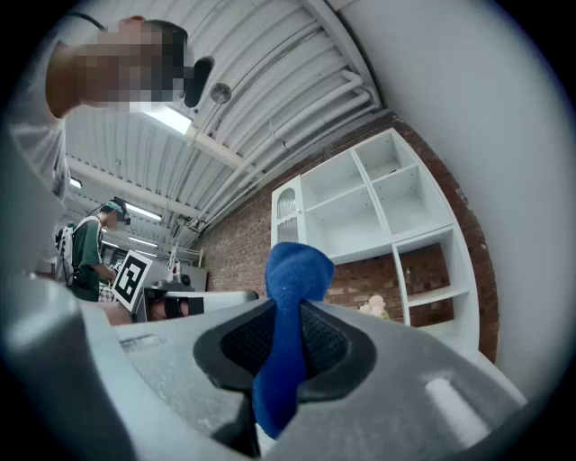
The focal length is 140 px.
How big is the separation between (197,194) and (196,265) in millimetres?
1796

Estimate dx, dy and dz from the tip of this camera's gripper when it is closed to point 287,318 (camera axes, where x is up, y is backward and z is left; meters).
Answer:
(-0.018, 0.008, -0.005)

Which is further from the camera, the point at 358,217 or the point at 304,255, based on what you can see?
the point at 358,217

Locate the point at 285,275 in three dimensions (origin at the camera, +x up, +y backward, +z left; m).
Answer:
(-0.038, -0.113, 0.004)

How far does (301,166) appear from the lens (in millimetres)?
1545

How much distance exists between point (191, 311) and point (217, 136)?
2.122m

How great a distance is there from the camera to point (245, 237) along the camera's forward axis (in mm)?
1849

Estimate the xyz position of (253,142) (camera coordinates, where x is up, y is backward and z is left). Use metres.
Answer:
(1.208, -1.644, 0.504)

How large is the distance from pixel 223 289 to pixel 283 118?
2.467m

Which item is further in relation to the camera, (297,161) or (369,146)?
(297,161)

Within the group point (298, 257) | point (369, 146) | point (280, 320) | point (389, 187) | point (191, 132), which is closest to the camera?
point (280, 320)

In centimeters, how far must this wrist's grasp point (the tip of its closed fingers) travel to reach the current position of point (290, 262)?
2.9

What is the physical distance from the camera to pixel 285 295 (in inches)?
4.03

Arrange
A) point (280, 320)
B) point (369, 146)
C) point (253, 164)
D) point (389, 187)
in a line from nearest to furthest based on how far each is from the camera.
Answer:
point (280, 320) → point (389, 187) → point (369, 146) → point (253, 164)

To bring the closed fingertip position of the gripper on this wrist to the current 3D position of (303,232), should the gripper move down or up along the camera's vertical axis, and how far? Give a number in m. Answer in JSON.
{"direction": "up", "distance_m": 0.041}

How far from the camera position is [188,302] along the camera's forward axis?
0.115 m

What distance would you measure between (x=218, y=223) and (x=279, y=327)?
3.092m

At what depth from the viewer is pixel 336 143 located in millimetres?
1292

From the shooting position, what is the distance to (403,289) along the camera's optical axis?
1.357 feet

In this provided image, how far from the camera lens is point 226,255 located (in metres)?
2.075

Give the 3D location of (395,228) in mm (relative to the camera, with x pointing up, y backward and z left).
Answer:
(14, -684, -620)

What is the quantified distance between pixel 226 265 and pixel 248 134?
1909 millimetres

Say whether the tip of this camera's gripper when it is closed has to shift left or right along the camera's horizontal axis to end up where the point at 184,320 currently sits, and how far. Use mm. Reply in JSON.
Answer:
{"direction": "left", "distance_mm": 49}

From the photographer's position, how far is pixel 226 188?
1.861m

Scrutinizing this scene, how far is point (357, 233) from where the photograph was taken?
2.738 feet

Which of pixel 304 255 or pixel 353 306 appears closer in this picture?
pixel 304 255

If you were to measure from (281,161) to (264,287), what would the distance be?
148.1 centimetres
